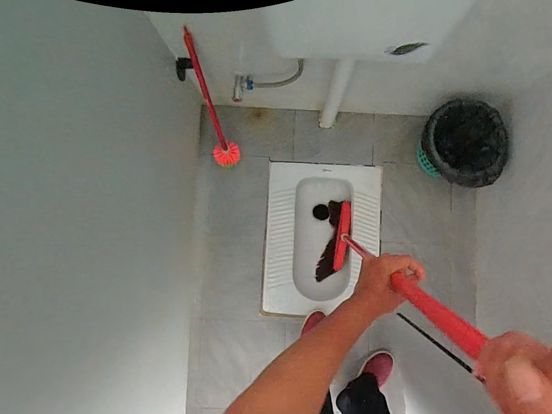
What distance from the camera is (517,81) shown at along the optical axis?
33.81 inches

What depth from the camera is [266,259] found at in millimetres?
1236

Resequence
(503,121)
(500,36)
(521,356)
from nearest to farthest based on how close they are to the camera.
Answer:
(521,356) → (500,36) → (503,121)

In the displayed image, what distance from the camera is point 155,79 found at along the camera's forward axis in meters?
1.001

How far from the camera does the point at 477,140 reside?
3.346ft

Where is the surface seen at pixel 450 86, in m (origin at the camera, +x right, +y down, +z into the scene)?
(0.596, -0.412, 1.017)

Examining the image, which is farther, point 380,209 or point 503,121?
point 380,209

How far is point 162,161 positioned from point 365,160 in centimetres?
74.3

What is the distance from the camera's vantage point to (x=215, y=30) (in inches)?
37.44

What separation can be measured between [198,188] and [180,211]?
106mm

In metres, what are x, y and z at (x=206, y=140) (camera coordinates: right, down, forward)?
(-0.248, -0.239, 1.174)

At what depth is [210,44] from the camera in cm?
98.0

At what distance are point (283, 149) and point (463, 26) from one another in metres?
0.719

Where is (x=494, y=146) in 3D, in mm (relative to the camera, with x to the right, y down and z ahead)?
(726, -201, 978)

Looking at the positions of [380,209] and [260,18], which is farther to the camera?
[380,209]

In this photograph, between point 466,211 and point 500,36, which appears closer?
point 500,36

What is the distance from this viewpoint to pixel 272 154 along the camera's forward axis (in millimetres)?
1262

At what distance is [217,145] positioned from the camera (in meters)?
1.200

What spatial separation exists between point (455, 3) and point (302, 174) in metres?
0.740

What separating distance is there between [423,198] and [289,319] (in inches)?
27.62

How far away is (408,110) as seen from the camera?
1.144 meters

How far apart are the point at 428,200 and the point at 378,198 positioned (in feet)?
0.647

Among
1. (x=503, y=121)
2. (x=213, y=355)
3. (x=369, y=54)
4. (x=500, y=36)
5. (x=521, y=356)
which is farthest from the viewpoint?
(x=213, y=355)
